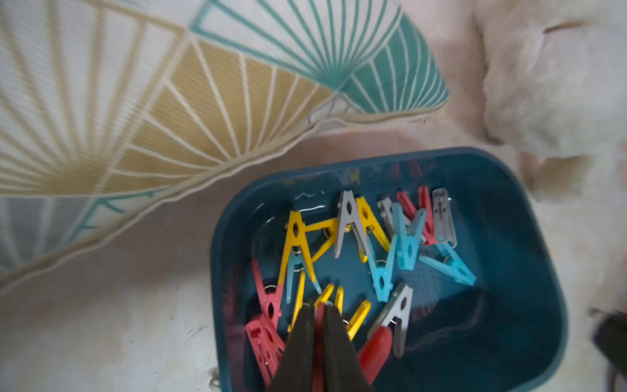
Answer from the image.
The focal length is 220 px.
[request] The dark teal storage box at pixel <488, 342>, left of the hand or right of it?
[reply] right
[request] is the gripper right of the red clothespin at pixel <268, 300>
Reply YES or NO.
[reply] YES
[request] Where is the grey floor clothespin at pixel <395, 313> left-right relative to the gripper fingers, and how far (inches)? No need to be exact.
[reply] right: 3 in
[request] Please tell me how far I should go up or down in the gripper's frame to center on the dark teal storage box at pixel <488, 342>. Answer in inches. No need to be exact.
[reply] down: 4 in
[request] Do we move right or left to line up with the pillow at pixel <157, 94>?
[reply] left
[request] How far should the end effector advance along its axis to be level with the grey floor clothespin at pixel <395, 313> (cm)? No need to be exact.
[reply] 7 cm
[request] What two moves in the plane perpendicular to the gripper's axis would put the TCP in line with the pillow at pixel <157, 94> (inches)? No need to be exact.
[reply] left: 2 in, then up: 3 in
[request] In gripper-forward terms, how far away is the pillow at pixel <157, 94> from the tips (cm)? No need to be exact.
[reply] 3 cm
